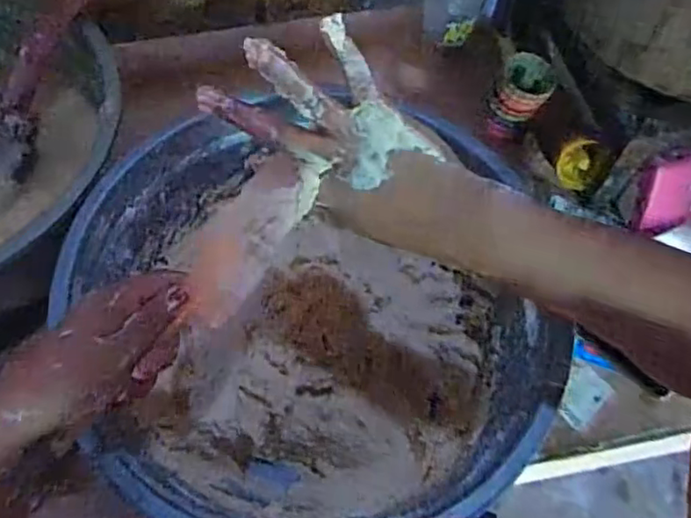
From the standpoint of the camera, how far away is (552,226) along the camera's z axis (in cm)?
37.2

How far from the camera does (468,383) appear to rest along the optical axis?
596 millimetres

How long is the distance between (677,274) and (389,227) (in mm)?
171

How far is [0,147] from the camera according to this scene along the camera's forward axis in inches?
24.74

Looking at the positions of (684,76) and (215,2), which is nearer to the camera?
(684,76)

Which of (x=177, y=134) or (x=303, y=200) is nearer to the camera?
(x=303, y=200)

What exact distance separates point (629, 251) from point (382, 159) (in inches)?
6.18

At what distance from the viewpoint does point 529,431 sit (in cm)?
46.4

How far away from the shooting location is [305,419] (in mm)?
552

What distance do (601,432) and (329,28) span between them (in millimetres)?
507

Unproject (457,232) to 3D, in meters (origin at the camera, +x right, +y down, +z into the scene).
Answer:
(0.067, -0.016, 0.376)

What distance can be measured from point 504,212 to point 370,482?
31.7 cm

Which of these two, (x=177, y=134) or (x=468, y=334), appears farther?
(x=468, y=334)

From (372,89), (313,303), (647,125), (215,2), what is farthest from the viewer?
(215,2)

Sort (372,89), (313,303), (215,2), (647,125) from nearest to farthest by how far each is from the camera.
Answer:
(372,89), (313,303), (647,125), (215,2)

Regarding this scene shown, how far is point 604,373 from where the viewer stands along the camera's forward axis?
0.65m

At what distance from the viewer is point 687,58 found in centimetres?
56.0

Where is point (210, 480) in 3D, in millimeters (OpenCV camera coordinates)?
(-125, 204, 566)

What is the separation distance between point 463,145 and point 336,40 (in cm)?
25.7

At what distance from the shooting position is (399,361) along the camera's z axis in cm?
57.9

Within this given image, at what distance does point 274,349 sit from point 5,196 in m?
0.34

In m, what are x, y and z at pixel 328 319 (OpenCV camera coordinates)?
(-0.015, 0.053, 0.544)

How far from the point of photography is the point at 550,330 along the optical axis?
0.51 meters
